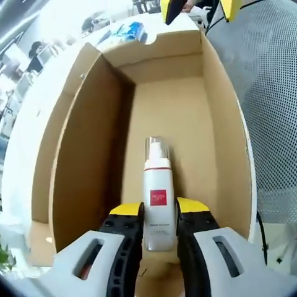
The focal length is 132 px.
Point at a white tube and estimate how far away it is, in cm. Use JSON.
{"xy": [158, 196], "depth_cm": 10.6}
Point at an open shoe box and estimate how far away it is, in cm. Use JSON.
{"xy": [162, 111], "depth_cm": 19.2}
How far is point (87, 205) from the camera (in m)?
0.126
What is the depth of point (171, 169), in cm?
12.4
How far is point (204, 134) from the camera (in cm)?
16.4
